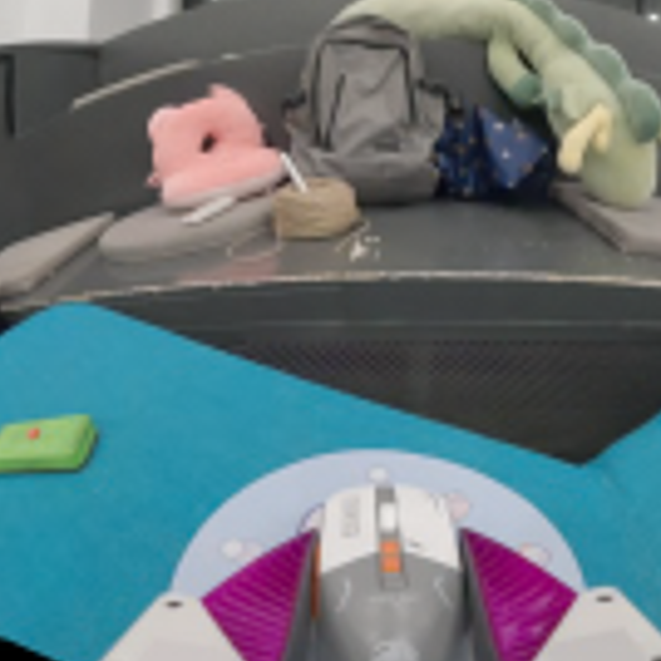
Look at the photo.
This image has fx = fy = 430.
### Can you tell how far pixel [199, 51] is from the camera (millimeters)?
approximately 1343 mm

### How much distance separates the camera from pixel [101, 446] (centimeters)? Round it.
approximately 29 cm

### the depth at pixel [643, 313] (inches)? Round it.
approximately 19 in

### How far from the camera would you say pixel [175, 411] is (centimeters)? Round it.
approximately 32 cm

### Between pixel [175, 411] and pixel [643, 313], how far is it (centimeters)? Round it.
approximately 58 cm

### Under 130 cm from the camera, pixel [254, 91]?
yes

